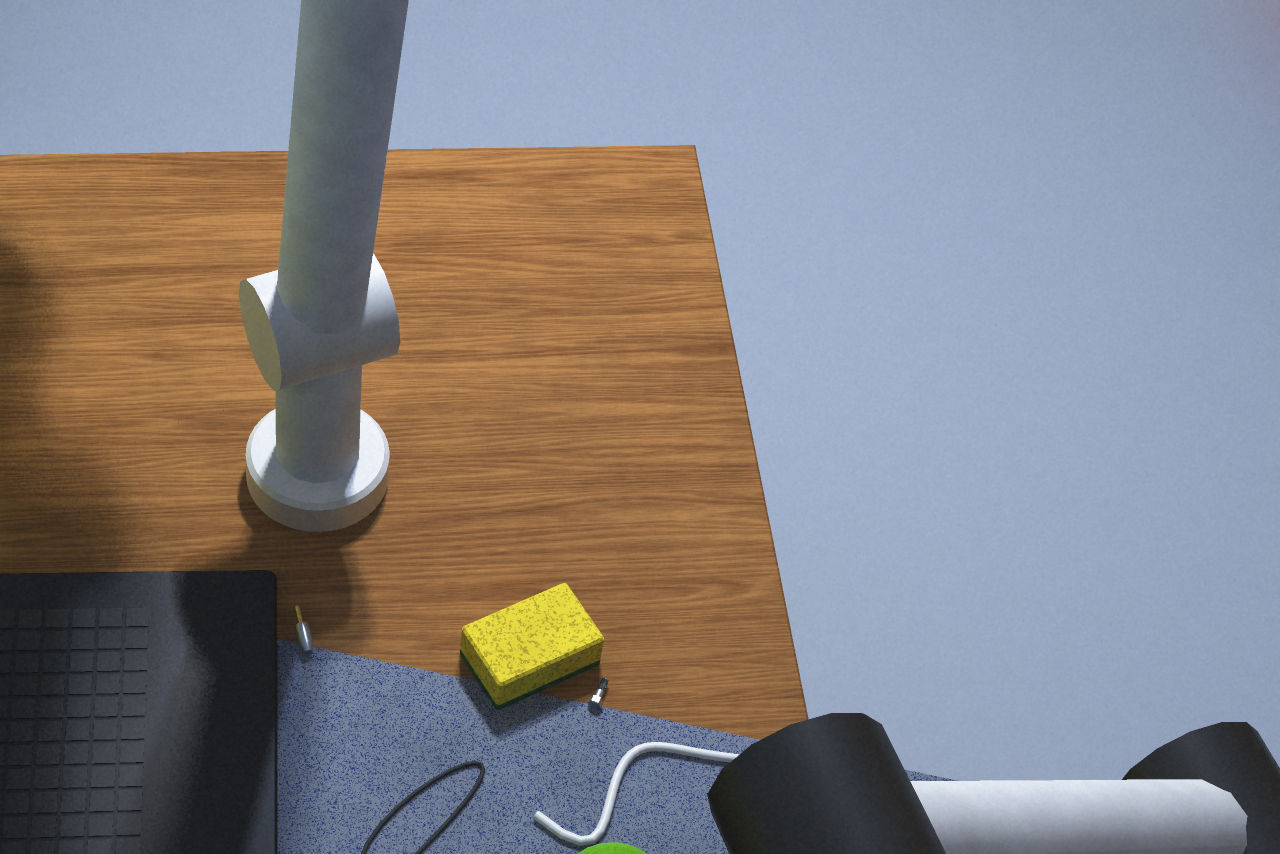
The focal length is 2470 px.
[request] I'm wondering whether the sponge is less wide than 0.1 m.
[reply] Yes.
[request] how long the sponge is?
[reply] Roughly 0.09 m at its longest.
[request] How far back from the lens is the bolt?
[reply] Around 1.80 m.
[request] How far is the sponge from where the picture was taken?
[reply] The sponge sits about 1.78 m away.
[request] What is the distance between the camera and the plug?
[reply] Roughly 1.80 m.
